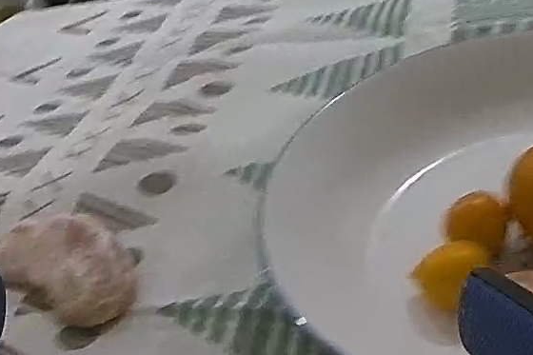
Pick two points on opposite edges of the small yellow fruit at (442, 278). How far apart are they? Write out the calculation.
Physical size: about 2.4 cm
Endpoints: (427, 300), (468, 241)
Size in pixels = sqrt((468 - 427)^2 + (300 - 241)^2) = 72 px
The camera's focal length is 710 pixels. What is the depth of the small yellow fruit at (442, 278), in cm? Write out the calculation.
Depth = focal length * physical size / size in pixels = 710 * 2.4 / 72 = 23.7 cm
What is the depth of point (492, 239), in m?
0.237
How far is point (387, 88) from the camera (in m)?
0.314
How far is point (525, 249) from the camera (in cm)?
24.2
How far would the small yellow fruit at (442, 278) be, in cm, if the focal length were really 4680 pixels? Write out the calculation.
Depth = focal length * physical size / size in pixels = 4680 * 2.4 / 72 = 156.0 cm
